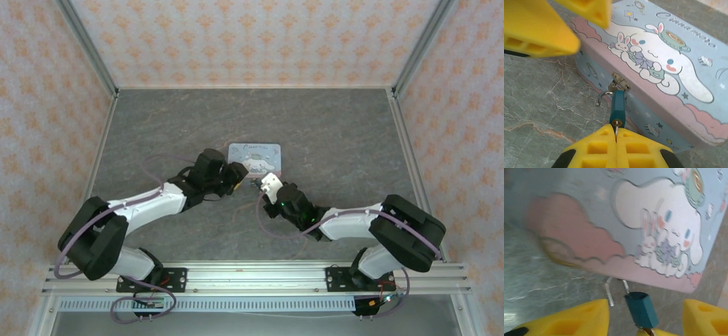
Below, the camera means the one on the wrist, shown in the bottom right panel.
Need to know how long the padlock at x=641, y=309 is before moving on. 2.8 cm
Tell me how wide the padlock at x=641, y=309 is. 1.9 cm
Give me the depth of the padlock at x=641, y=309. 14.2 cm
